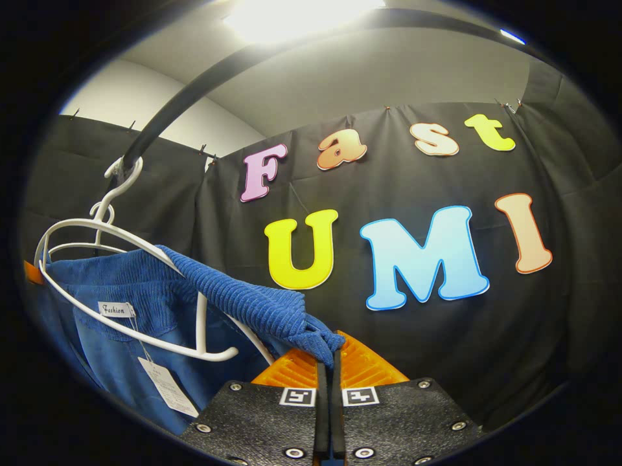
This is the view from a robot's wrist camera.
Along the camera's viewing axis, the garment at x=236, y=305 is 12.4 centimetres out.
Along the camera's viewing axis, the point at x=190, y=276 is 13.7 centimetres out.
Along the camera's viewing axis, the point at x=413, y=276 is 50.9 centimetres out.
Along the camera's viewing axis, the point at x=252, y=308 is 12.1 centimetres out.
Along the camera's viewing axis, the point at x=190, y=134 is 145.6 centimetres out.
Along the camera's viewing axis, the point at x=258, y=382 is 7.3 centimetres out.
